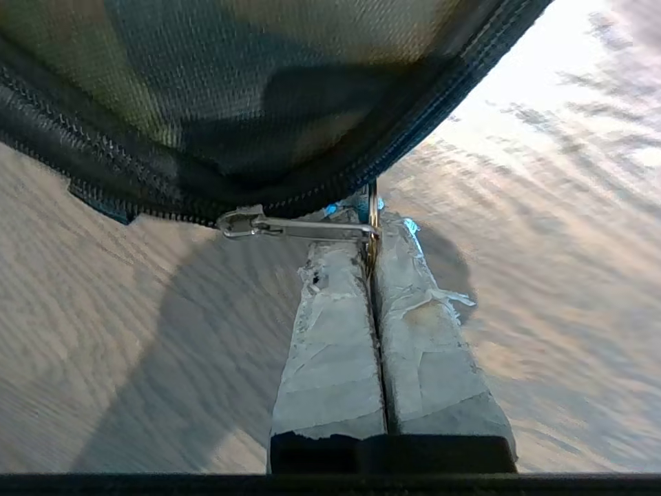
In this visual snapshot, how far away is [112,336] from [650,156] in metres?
0.353

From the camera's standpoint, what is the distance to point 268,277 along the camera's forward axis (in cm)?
28.2

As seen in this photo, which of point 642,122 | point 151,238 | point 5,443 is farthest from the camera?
point 5,443

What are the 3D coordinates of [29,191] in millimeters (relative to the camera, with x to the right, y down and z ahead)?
(-205, -38, 297)

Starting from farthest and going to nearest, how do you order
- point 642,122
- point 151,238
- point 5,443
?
point 5,443, point 151,238, point 642,122

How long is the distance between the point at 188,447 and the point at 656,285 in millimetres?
329

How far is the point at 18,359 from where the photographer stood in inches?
13.40

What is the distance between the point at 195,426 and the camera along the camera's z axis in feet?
1.069

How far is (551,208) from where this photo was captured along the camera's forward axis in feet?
0.797

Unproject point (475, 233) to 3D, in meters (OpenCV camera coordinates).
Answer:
(0.083, -0.008, 0.253)

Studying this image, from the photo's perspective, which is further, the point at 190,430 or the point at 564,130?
the point at 190,430

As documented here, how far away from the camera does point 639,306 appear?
0.247 meters

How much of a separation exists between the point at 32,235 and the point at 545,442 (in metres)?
0.371

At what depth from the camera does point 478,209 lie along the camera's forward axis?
25.0 cm

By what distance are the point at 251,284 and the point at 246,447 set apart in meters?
0.128

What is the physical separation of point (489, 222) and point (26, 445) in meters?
0.407

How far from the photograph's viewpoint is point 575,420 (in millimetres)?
271

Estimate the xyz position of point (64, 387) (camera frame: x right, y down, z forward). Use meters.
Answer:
(-0.208, 0.109, 0.340)

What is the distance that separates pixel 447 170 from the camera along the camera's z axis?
0.247 meters

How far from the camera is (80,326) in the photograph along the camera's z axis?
0.320 m

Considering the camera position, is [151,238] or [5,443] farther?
[5,443]

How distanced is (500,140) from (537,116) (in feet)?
0.070
